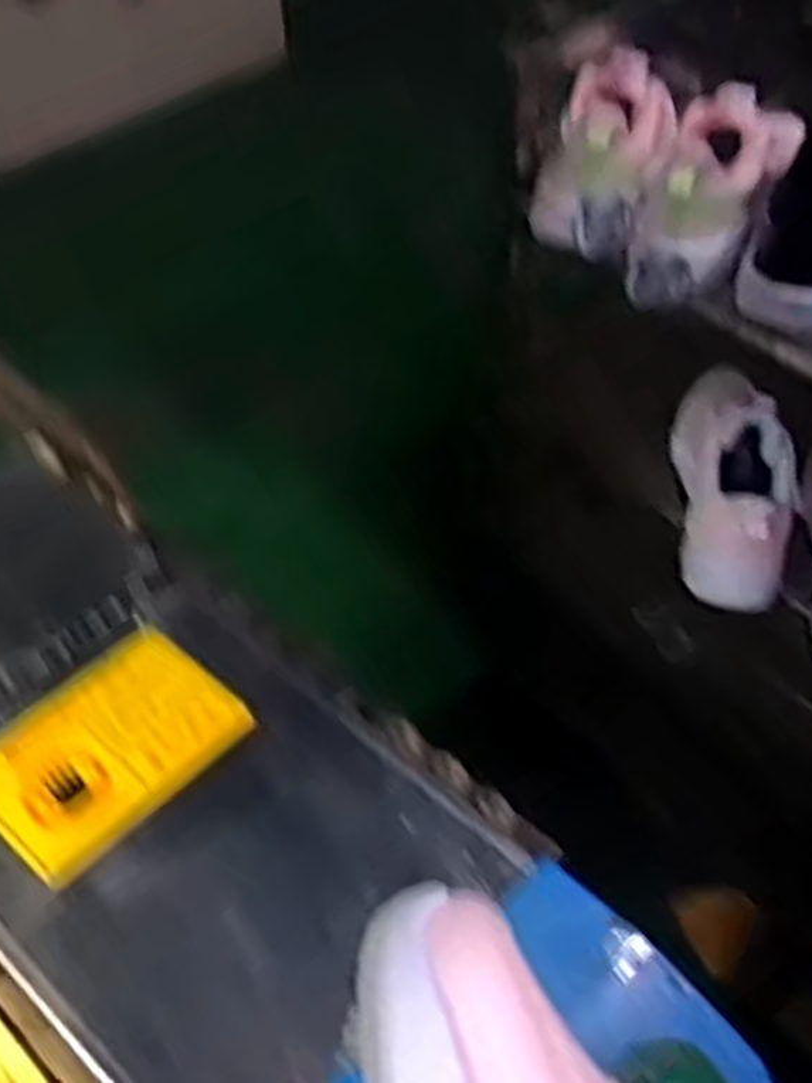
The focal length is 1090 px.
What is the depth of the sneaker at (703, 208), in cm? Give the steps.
Edges: (756, 91), (634, 305)
Real size parallel to the image plane: about 18.2 cm
Size in pixels = sqrt((756 - 634)^2 + (305 - 91)^2) = 246 px
Depth = focal length * real size / size in pixels = 1090 * 18.2 / 246 = 80.6 cm
